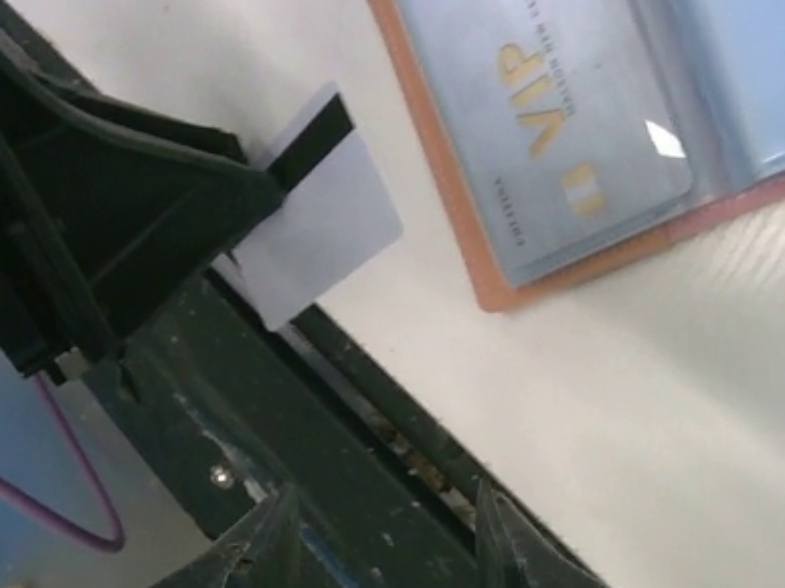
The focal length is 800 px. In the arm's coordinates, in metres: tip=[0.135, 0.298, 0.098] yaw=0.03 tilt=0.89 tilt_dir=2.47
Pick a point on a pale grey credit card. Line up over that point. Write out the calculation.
Pale grey credit card: pixel (541, 75)
Going straight down, the gripper lands at: (616, 397)
Offset right in the picture ≈ -0.020 m
Offset up in the picture ≈ 0.078 m
Picture right, in the arm's axes = (cos(yaw), sin(yaw)) = (cos(0.03), sin(0.03)) = (1.000, 0.030)
Picture up, in the arm's axes = (-sin(yaw), cos(yaw)) = (-0.030, 1.000)
Move = offset right × picture right + offset up × picture up = -0.020 × (1.000, 0.030) + 0.078 × (-0.030, 1.000) = (-0.022, 0.077) m
Goal = tip + move = (0.135, 0.298) + (-0.022, 0.077) = (0.113, 0.375) m
Length of the move = √((-0.022)² + 0.077²) = 0.080 m
Lined up before the move (within 0.02 m)? 0.080 ≥ 0.02, so no
